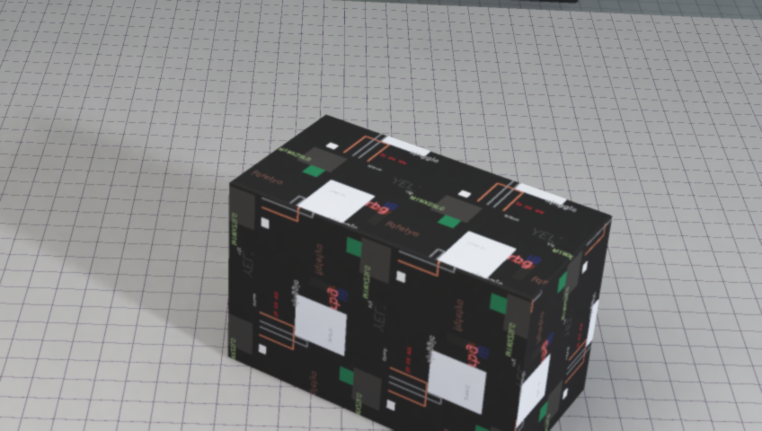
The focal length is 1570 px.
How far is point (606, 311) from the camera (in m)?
0.665
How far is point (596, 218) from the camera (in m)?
0.572
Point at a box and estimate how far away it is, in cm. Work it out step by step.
Pixel: (412, 283)
Opposite edges: (229, 226), (590, 353)
Apparent size = √((590 − 229)² + (353 − 226)²) = 383 px
Actual size ≈ 14.6 cm
Distance from the camera = focal length × actual size ÷ apparent size = 1570 × 14.6 ÷ 383 = 59.8 cm
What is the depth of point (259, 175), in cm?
58.3
